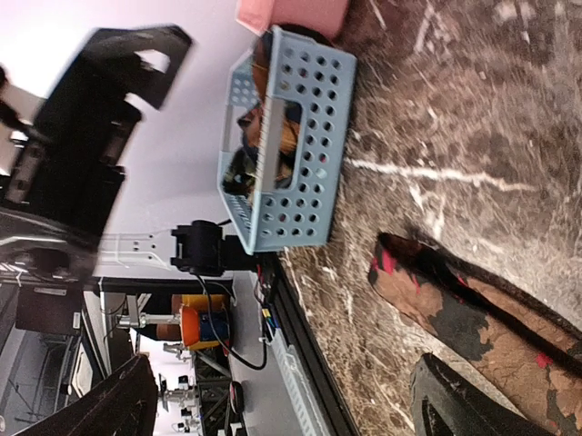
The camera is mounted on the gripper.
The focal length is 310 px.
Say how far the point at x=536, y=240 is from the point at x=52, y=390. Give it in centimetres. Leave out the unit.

571.8

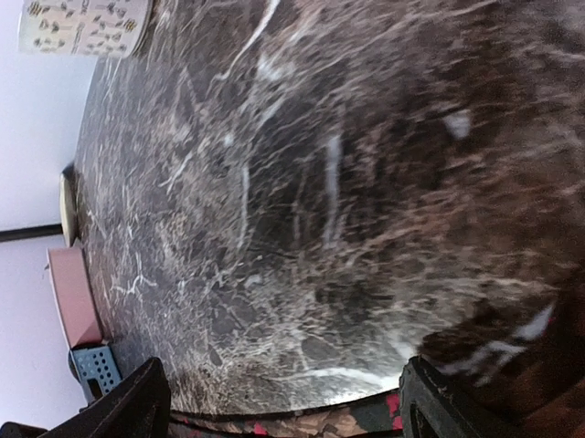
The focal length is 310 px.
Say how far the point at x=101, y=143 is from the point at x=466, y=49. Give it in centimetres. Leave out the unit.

42.6

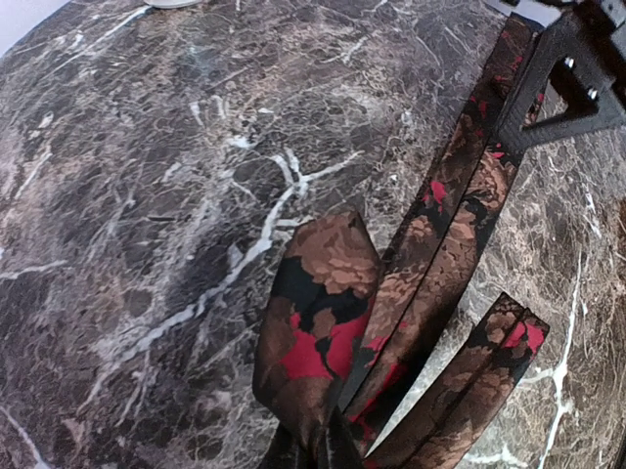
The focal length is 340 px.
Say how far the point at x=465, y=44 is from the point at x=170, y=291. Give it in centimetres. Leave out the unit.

34.2

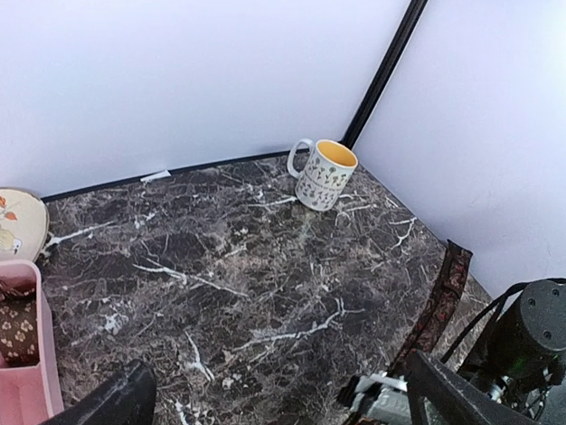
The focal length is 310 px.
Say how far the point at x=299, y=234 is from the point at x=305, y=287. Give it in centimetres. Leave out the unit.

11.3

